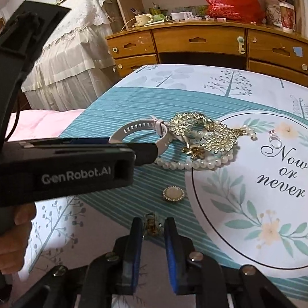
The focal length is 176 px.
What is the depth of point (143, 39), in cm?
76.8
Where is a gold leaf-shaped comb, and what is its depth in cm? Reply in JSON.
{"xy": [221, 141], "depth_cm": 17.2}
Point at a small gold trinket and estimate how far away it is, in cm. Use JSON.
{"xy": [152, 226], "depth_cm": 13.4}
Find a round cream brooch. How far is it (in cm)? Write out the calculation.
Location: (173, 193)
Opposite edges: (162, 192), (185, 195)
Size in the image = √((185 - 162)² + (195 - 192)²) = 23 px
Real size ≈ 2.0 cm
Depth = focal length × real size / size in the image = 176 × 2.0 / 23 = 15.3 cm
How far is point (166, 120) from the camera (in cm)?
22.3
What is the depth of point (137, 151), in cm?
13.7
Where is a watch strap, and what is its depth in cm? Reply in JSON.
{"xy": [129, 128], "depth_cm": 20.2}
